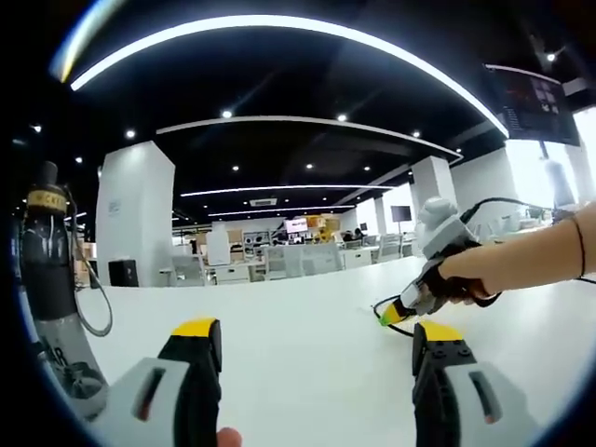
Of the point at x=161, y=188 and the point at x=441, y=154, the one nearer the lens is the point at x=161, y=188.
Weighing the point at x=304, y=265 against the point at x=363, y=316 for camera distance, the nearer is the point at x=363, y=316.
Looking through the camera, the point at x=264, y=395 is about 0.16m away.
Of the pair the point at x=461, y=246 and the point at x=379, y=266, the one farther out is the point at x=379, y=266.
